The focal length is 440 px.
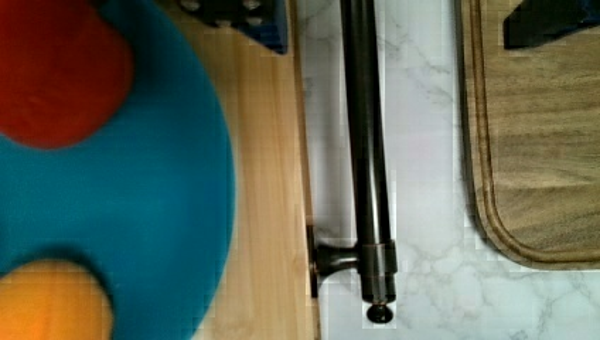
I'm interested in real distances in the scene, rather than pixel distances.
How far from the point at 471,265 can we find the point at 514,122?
11.8 centimetres

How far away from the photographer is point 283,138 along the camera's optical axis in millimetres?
228

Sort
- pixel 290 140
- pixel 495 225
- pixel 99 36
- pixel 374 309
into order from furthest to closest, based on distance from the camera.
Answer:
pixel 495 225
pixel 374 309
pixel 290 140
pixel 99 36

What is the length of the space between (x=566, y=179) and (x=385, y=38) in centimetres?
17.8

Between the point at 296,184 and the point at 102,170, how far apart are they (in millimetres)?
102

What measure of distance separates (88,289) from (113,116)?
0.282 ft

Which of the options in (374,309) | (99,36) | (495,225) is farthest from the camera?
(495,225)

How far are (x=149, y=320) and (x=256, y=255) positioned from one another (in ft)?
0.201

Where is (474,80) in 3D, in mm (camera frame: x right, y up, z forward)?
(131, 66, 340)

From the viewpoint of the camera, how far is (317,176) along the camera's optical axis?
1.176ft

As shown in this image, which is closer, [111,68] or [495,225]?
[111,68]

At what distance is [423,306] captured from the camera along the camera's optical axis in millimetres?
355

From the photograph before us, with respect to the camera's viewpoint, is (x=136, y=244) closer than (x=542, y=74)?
Yes

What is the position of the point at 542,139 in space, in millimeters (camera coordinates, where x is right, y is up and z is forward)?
(182, 20, 337)

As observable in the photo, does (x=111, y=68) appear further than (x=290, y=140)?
No

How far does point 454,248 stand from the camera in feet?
1.161

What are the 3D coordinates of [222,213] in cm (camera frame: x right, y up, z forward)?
(-4.0, -2.3, 21.0)

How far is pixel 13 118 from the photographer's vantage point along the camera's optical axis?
167 millimetres

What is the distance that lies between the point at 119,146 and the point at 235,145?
0.060 metres

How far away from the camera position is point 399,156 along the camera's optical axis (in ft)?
1.168

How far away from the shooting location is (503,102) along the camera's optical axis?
339mm

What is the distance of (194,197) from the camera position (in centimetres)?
21.9

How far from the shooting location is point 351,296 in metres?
0.355
